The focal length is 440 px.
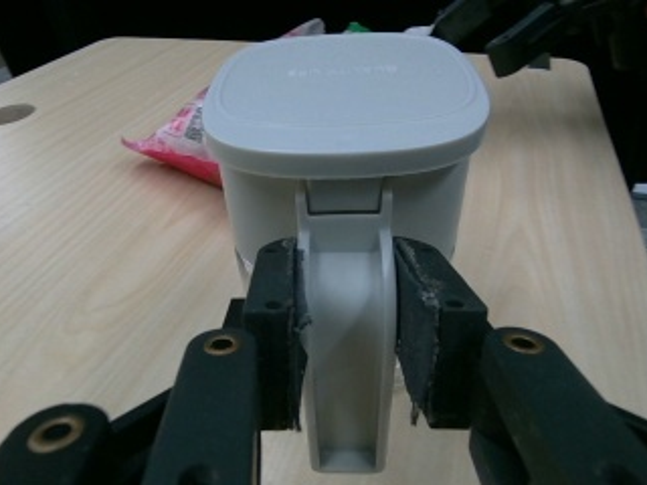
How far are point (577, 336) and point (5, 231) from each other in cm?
31.9

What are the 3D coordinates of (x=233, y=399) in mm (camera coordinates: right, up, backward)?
(-12, -21, -57)

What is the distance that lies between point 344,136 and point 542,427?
0.06 metres

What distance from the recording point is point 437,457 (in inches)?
6.20

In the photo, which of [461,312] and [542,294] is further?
[542,294]

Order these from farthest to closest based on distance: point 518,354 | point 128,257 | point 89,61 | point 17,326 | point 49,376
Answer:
point 89,61 > point 128,257 > point 17,326 > point 49,376 > point 518,354

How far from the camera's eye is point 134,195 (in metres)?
0.29

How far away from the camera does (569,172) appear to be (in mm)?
303

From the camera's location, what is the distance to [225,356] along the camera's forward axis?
6.5 centimetres

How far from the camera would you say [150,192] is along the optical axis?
0.958 feet

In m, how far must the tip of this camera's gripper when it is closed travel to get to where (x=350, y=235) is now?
0.02

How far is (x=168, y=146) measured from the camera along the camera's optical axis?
0.28 meters

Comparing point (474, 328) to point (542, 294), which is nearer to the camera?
point (474, 328)

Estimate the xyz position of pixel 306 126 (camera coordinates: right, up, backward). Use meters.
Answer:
(-0.004, 0.024, -0.090)

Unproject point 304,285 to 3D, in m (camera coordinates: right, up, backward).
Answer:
(-0.004, -0.009, -0.089)

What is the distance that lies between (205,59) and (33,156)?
0.798 ft

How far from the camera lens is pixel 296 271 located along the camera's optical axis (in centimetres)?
8.9

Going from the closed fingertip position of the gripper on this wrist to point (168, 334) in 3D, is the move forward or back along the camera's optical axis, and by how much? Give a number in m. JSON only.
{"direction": "forward", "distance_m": 0.087}

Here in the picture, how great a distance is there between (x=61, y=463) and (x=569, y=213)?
0.28m

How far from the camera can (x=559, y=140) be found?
1.120 ft

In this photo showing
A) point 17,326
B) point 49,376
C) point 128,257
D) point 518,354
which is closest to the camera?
point 518,354

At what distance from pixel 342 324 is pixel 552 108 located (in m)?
0.38

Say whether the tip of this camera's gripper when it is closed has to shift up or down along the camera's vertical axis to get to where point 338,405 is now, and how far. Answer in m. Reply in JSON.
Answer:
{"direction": "down", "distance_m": 0.027}

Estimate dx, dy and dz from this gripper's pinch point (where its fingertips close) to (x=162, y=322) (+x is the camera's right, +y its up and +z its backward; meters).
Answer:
(-0.082, -0.030, -0.092)

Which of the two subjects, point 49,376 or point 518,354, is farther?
point 49,376

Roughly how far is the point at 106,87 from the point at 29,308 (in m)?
0.31

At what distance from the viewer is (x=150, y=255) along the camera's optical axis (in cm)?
24.2
